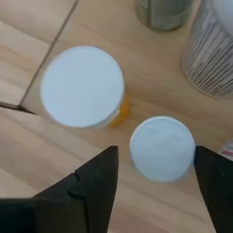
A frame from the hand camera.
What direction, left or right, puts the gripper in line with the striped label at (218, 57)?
right
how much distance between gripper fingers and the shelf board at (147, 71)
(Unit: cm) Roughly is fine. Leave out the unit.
9
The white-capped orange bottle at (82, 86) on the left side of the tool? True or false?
True
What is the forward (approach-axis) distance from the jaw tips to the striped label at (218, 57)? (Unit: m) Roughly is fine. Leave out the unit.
0.02
